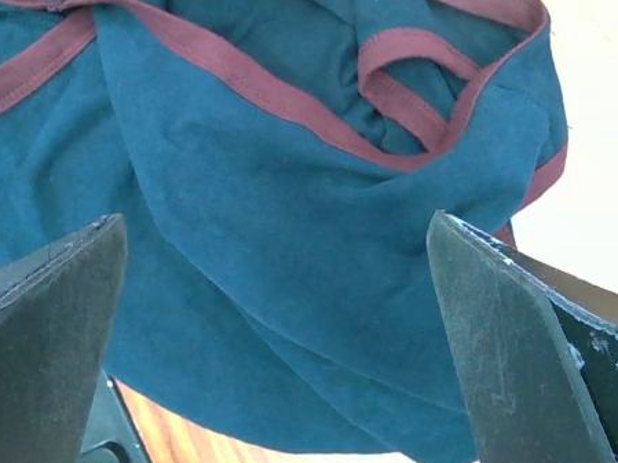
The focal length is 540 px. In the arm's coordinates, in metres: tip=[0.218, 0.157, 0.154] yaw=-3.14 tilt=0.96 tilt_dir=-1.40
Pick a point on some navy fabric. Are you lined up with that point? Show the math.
Navy fabric: pixel (280, 317)
Spot straight below the gripper: (326, 216)
Gap right in the image ≈ -0.019 m
Gap up in the image ≈ -0.043 m
Image right, in the arm's axes = (cos(yaw), sin(yaw)) = (cos(-3.14), sin(-3.14)) = (-1.000, -0.002)
Image up, in the arm's axes = (-sin(yaw), cos(yaw)) = (0.002, -1.000)
Move = gap right * image right + gap up * image up = -0.019 * (-1.000, -0.002) + (-0.043) * (0.002, -1.000) = (0.019, 0.043) m
Target = tip + move = (0.218, 0.157) + (0.019, 0.043) = (0.237, 0.200) m
Length of the move = sqrt(0.019^2 + 0.043^2) = 0.047 m
Lined up (within 0.02 m)? 0.047 >= 0.02, so no
